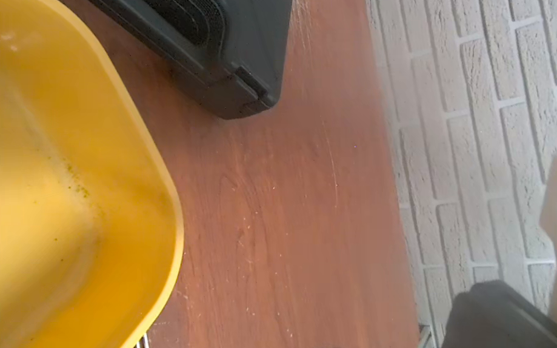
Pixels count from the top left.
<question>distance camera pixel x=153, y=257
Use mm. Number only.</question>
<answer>236</answer>
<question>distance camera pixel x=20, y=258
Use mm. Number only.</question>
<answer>232</answer>
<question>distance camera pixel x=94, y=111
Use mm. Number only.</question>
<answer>225</answer>
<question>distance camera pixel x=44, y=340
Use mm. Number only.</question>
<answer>222</answer>
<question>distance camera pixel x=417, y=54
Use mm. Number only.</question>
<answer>729</answer>
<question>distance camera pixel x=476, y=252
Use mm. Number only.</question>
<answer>719</answer>
